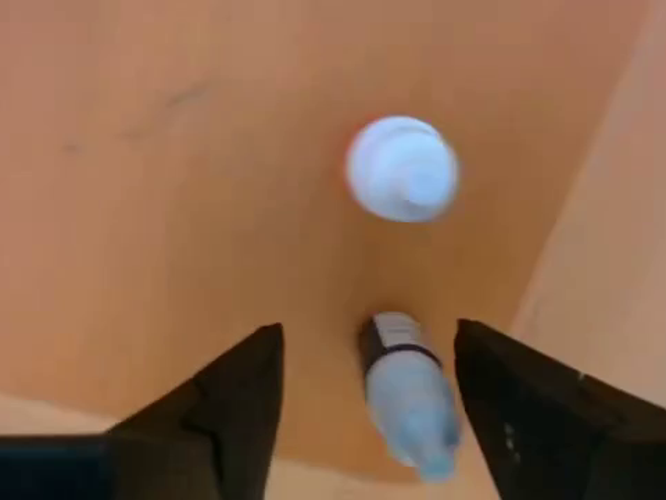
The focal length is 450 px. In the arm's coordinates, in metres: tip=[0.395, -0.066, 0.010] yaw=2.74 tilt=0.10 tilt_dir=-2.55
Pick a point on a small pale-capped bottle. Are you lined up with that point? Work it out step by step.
Small pale-capped bottle: pixel (404, 396)
Spot straight below the gripper: (365, 332)
Error right in the image ≈ 0.003 m
Error up in the image ≈ 0.001 m
Image right, in the arm's axes = (cos(yaw), sin(yaw)) = (cos(2.74), sin(2.74)) = (-0.920, 0.391)
Image up, in the arm's axes = (-sin(yaw), cos(yaw)) = (-0.391, -0.920)
Move = error right × image right + error up × image up = 0.003 × (-0.920, 0.391) + 0.001 × (-0.391, -0.920) = (-0.003, 0.000) m
Goal = tip + move = (0.395, -0.066) + (-0.003, 0.000) = (0.392, -0.066) m
Length of the move = √((-0.003)² + 0.000²) = 0.003 m
Lined up (within 0.02 m)? 0.003 < 0.02, so yes
